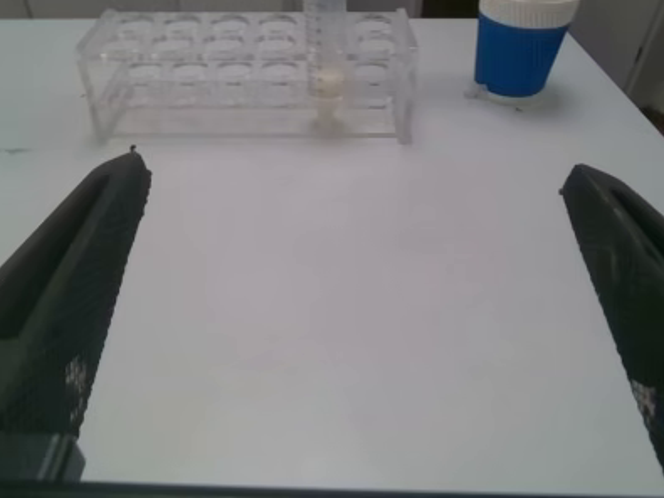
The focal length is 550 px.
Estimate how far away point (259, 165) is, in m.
0.390
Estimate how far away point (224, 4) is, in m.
1.240
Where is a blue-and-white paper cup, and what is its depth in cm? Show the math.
Pixel: (521, 24)
Edge pixels: (478, 34), (562, 39)
Span in the image = √((562 − 478)² + (39 − 34)²) = 84 px
Real span ≈ 6.3 cm
Depth = focal length × real span ÷ span in the image = 550 × 6.3 ÷ 84 = 41.2 cm
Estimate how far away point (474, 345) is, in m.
0.273
